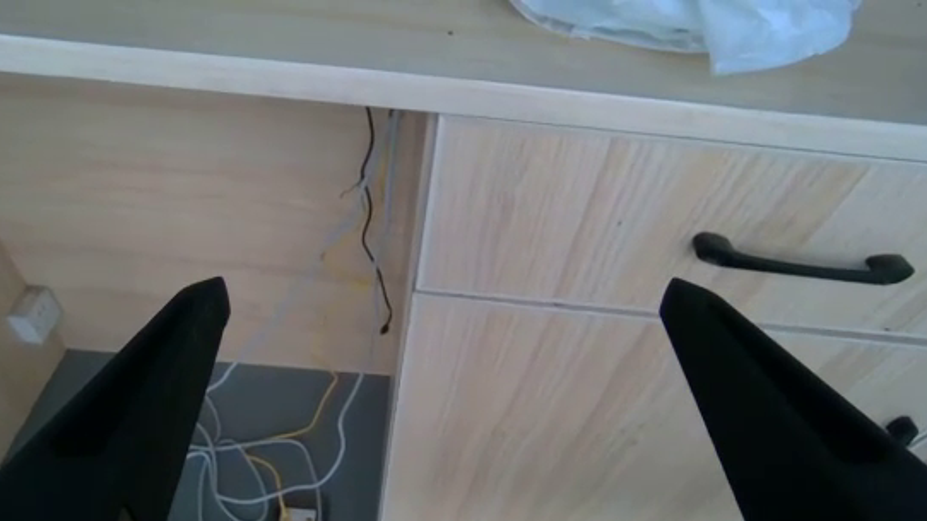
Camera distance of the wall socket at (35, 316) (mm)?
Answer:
approximately 1100 millimetres
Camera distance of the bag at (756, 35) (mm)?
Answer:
approximately 237 millimetres
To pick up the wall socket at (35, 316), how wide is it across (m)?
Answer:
approximately 0.083 metres
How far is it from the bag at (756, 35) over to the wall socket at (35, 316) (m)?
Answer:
approximately 1.225 metres
